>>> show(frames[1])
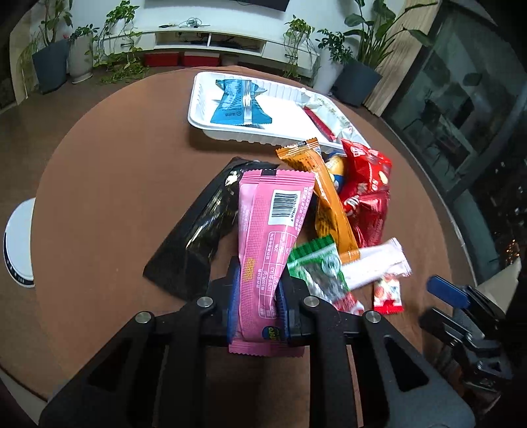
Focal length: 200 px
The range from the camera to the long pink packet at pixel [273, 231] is 10.5 cm.
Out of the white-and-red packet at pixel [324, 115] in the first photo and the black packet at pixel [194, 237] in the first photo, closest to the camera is the black packet.
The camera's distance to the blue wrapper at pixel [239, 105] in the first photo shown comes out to 25.1 cm.
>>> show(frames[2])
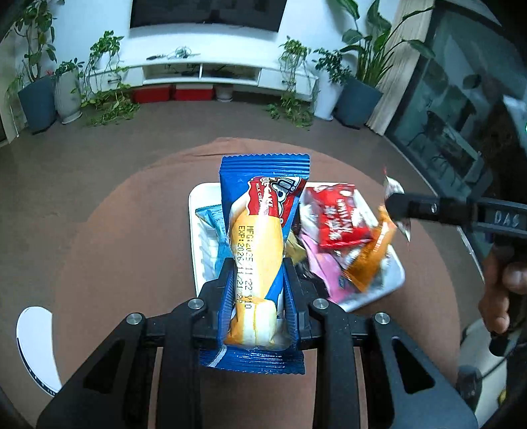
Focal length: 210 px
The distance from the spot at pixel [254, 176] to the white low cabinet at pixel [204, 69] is 207.0 cm.
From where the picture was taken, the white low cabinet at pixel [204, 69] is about 157.0 cm away.
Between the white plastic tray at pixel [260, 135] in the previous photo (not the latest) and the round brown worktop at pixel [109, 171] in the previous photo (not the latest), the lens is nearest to the round brown worktop.
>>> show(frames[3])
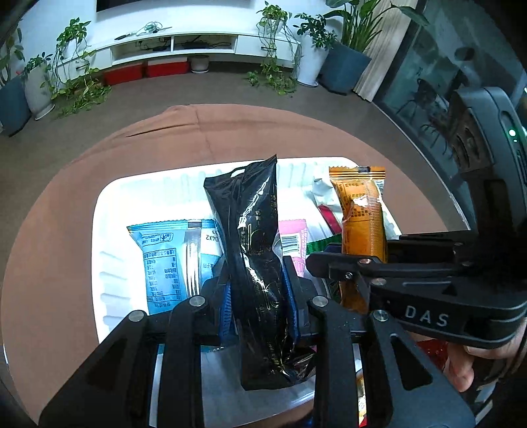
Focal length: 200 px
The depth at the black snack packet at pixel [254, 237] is 11.9 cm.
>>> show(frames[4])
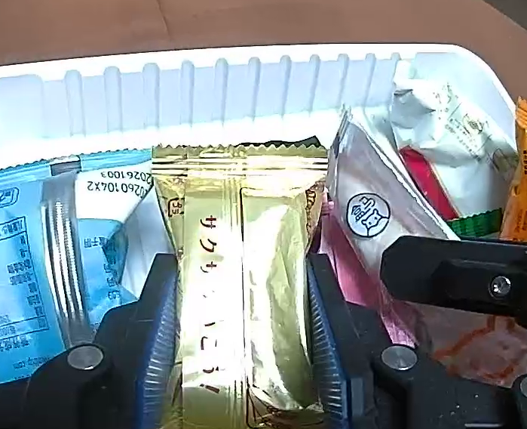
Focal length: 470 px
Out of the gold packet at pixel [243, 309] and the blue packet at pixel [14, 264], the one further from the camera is the blue packet.
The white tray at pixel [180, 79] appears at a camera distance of 18.6 cm.
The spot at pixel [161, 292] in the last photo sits 10.3 cm from the camera.
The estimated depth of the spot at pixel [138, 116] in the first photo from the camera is 23.6 cm.
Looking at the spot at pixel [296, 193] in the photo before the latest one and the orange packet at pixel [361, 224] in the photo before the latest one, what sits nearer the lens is the orange packet at pixel [361, 224] in the photo before the latest one.
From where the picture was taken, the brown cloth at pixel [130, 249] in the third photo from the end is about 22.3 cm away.
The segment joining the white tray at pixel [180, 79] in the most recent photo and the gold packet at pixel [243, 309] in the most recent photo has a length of 11.0 cm.
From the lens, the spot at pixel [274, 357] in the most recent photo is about 11.1 cm away.
